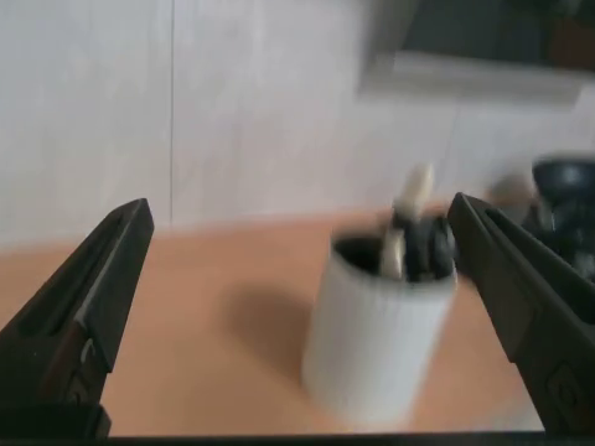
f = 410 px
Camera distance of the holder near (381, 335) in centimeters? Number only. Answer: 40.1
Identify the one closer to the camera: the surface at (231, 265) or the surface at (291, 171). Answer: surface at (231, 265)
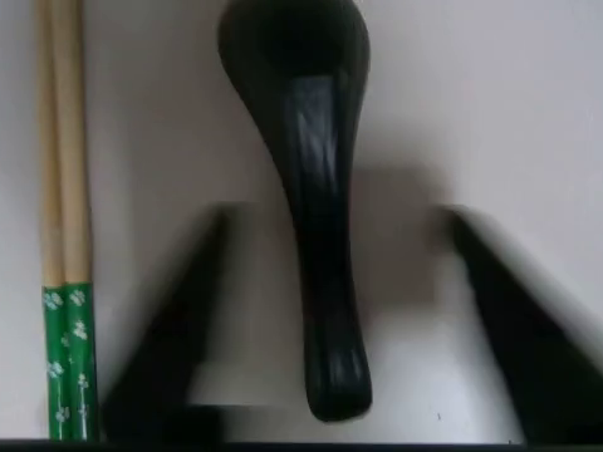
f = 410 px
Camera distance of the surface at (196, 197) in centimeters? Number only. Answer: 15.4
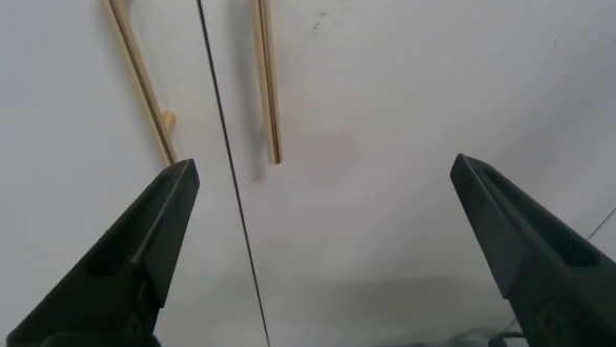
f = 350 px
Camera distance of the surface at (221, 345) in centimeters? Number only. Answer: 53.3
